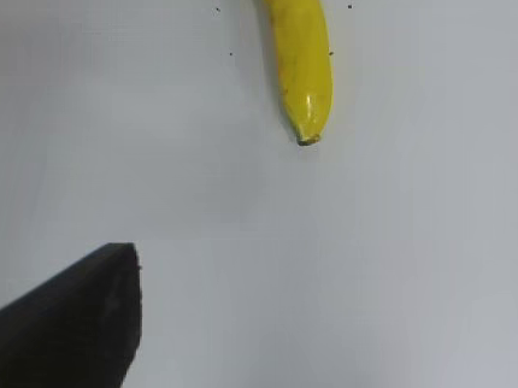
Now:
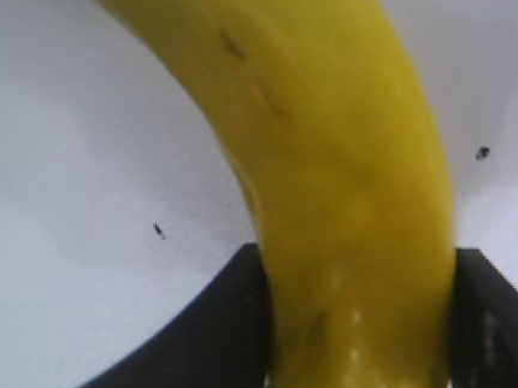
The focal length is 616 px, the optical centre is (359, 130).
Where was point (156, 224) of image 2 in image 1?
[208, 3]
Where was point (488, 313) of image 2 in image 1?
on the gripper
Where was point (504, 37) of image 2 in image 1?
out of view
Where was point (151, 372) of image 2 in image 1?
on the gripper
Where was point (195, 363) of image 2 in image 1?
on the gripper
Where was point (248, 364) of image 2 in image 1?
on the gripper
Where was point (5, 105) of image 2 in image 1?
out of view
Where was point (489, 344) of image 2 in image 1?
on the gripper
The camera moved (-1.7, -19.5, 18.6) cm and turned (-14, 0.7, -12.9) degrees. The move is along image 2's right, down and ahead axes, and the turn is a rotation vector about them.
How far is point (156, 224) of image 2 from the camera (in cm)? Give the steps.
In image 1: (208, 3)
Lens distortion: small
Without the rotation = (208, 3) rotated by (14, -0.7, 12.9) degrees = (239, -201)
Disparity in y = -201 − 224 = -425 px
Pixels from centre = -201 − 130 = -331 px
Depth = (focal length × move down − pixels from centre × move ahead) ÷ disparity = (616 × (-19.5) − (-331) × 18.6) ÷ (-425) = (-12012 − (-6156.6)) ÷ (-425) = -5855.4 ÷ (-425) = 13.8 cm
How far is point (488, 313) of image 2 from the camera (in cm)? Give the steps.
In image 1: it moves with the camera, so can't triangulate
Depth ≈ 9.2 cm
